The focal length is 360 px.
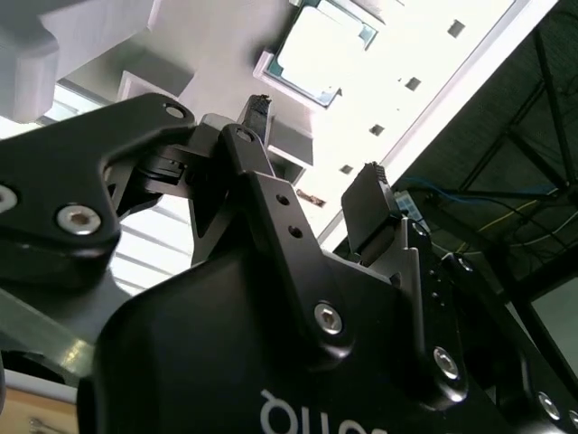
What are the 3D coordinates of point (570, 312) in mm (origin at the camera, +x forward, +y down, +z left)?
(1060, 289, -849)

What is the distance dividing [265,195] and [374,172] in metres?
0.076

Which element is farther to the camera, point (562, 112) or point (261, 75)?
point (562, 112)

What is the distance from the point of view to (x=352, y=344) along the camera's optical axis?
0.069 meters

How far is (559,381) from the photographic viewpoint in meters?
0.097

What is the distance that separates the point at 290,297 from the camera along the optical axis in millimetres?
70

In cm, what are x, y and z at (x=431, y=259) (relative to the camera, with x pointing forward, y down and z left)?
(10.8, 1.3, -4.3)

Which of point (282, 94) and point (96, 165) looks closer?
point (96, 165)

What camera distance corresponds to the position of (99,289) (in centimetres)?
6.7

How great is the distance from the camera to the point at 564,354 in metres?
1.047

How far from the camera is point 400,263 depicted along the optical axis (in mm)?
109

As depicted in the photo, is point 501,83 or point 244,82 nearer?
point 244,82

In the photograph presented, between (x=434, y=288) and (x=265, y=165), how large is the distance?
0.058 meters

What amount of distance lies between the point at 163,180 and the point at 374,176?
8.5cm

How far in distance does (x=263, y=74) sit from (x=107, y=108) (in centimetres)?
15.0

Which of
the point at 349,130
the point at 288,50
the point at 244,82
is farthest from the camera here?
the point at 349,130

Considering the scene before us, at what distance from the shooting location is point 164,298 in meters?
0.064

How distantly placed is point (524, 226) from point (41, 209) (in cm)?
159.1

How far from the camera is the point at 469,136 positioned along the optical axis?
3.680ft

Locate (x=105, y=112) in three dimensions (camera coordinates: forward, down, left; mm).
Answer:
(90, -26, 46)

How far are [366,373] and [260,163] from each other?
0.204 feet

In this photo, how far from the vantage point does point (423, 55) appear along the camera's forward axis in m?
0.233

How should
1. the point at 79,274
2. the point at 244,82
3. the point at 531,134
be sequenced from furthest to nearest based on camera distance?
the point at 531,134 > the point at 244,82 > the point at 79,274
